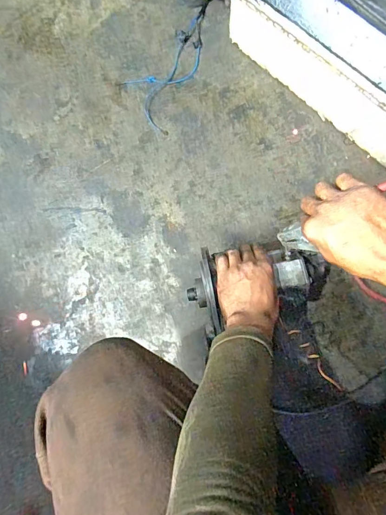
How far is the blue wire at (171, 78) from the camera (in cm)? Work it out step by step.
Edge pixels: (123, 86), (210, 1)
Actual size ~ 25.2 cm
Size in pixels = sqrt((210 - 123)**2 + (86 - 1)**2) = 122 px
Focal length ~ 360 px
Distance = focal length * actual size / size in pixels = 360 * 25.2 / 122 = 74.4 cm
